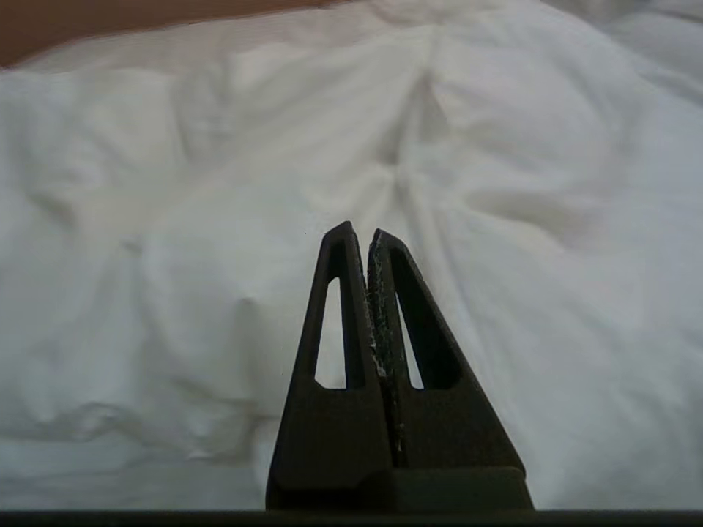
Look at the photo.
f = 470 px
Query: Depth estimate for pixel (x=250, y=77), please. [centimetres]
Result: roughly 66.3 cm
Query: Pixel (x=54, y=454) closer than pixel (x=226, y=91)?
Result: yep
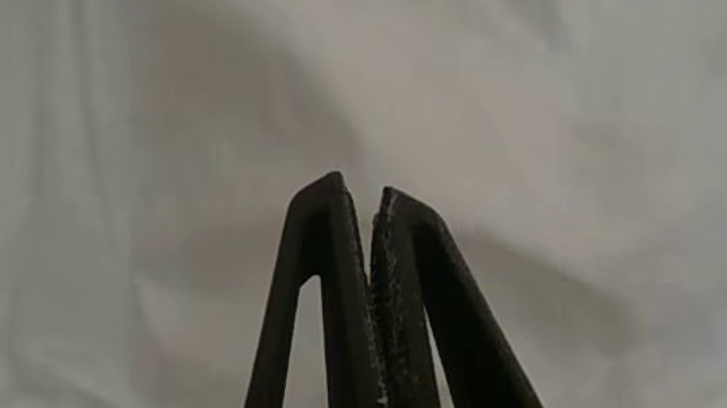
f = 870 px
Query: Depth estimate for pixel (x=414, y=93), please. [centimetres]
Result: roughly 20.9 cm
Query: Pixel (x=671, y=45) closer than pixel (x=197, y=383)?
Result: yep
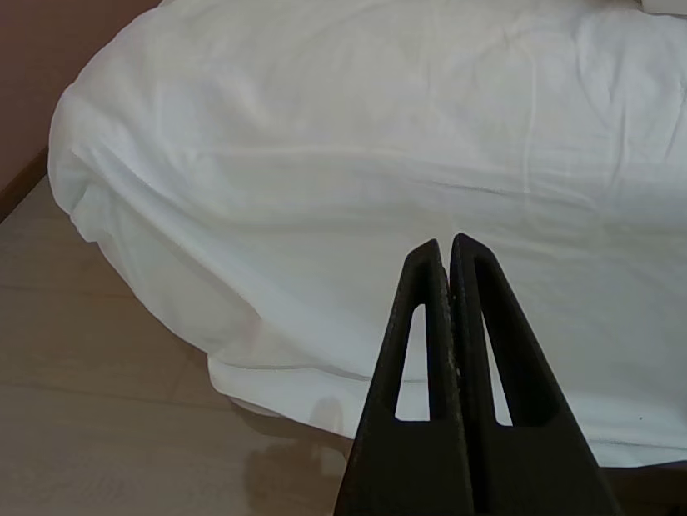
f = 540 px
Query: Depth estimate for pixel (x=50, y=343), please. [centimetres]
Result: roughly 101.0 cm
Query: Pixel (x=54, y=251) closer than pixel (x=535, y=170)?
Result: nope
